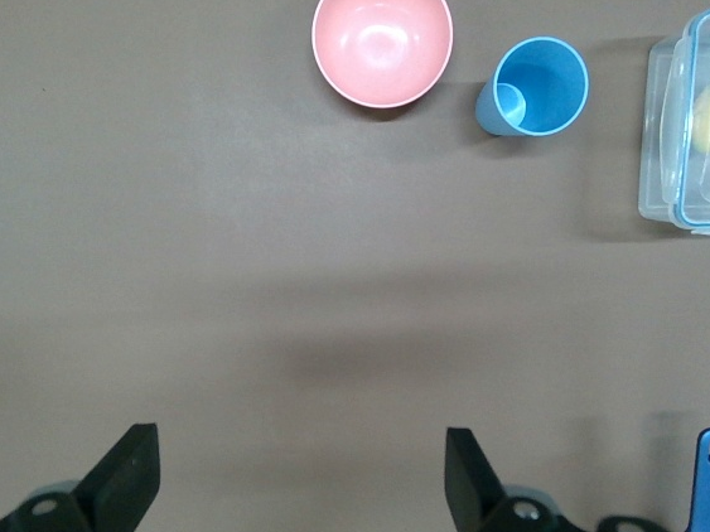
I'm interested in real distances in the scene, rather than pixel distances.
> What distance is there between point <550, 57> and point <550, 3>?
~12.1 centimetres
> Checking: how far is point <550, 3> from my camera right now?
Somewhere near 51.9 centimetres.
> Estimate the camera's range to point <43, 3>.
50.0 centimetres.
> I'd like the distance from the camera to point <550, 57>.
Roughly 44.5 centimetres.
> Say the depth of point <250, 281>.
It's roughly 54.6 centimetres from the lens.
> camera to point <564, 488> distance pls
Roughly 59.2 centimetres from the viewpoint.
